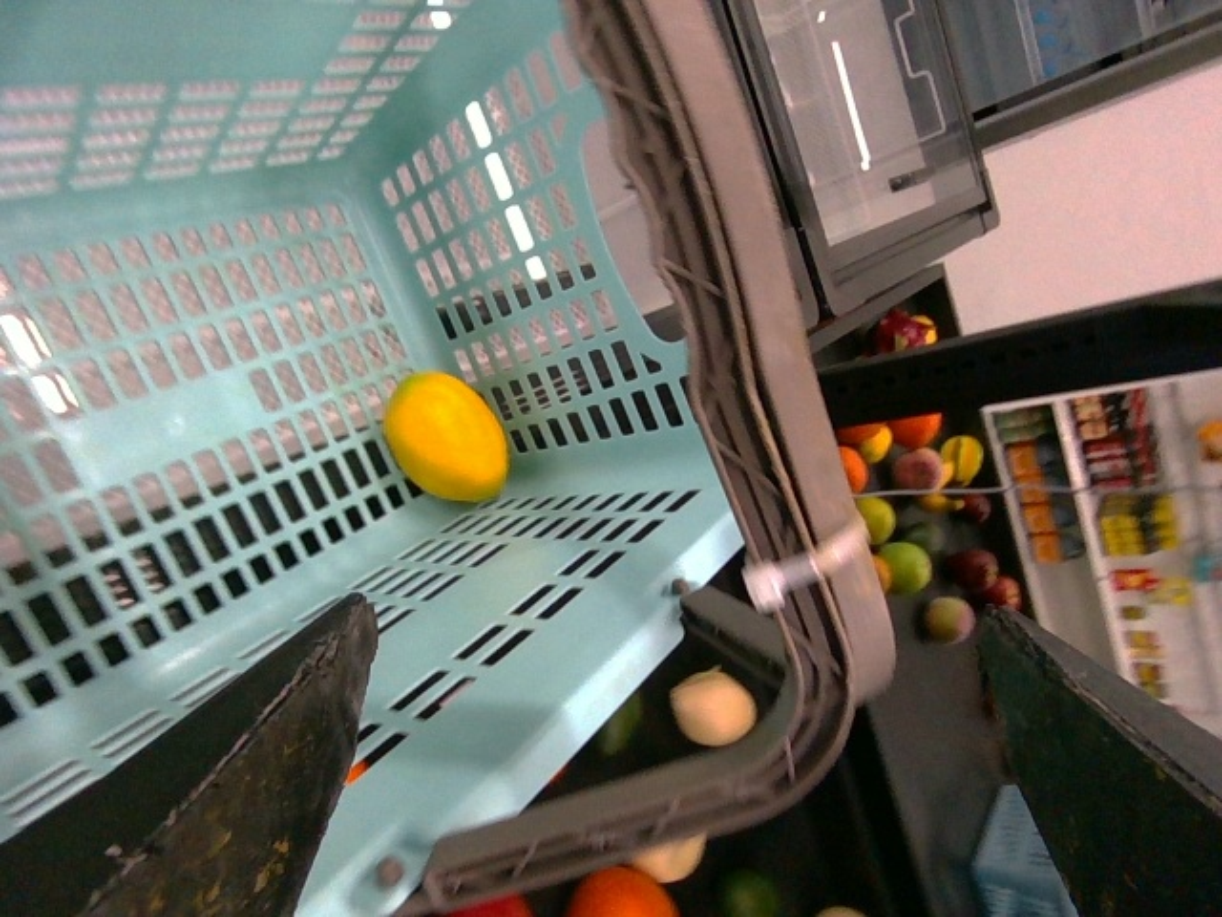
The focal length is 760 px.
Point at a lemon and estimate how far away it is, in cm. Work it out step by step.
Position in the image: (449, 436)
Edge pixels: (400, 381), (492, 498)
Apparent span = √((492 − 400)² + (498 − 381)²) = 149 px
True span ≈ 8.0 cm
Distance from the camera = focal length × true span ÷ apparent span = 760 × 8.0 ÷ 149 = 40.8 cm
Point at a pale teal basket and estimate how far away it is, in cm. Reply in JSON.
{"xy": [230, 287], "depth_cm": 36.7}
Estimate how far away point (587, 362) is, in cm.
39.3
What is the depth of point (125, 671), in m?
0.315
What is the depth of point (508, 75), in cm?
35.2
